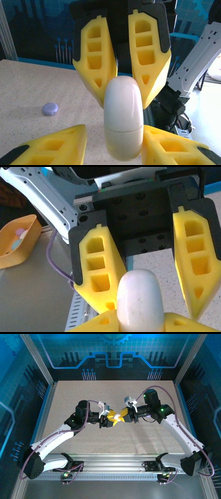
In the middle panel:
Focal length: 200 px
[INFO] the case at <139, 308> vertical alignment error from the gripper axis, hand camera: 1.7 cm up
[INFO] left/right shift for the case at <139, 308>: 0.2 cm left
